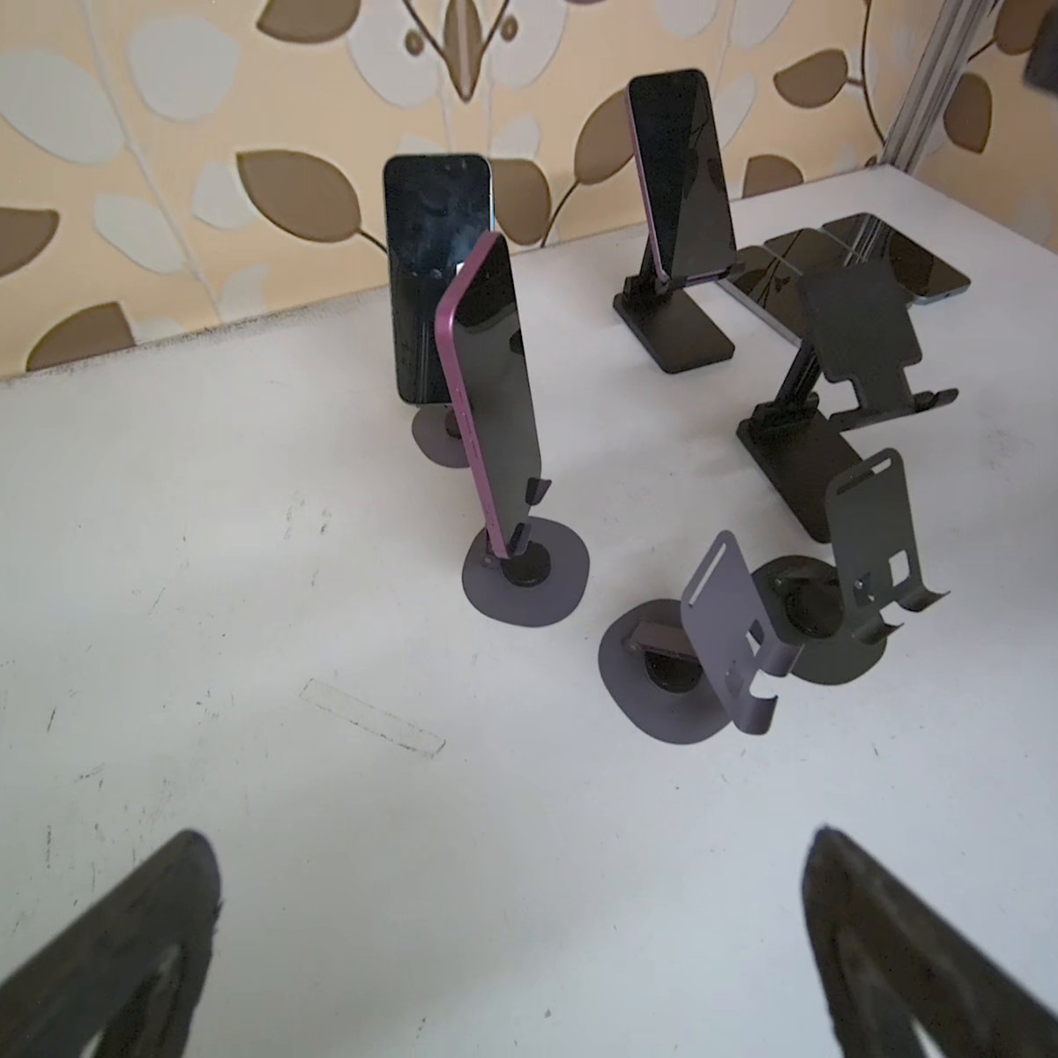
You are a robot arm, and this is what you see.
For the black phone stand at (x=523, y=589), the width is 8.2 cm.
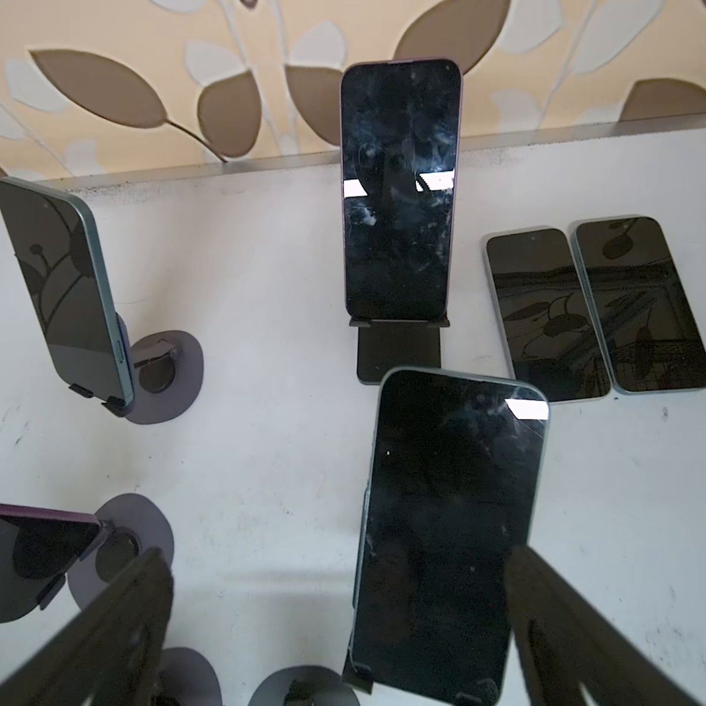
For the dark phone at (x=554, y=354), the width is 7.3 cm.
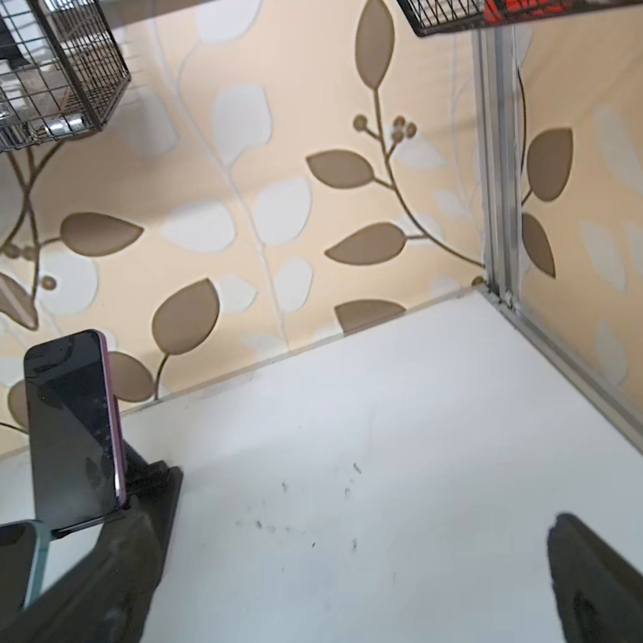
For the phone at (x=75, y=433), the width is 7.8 cm.
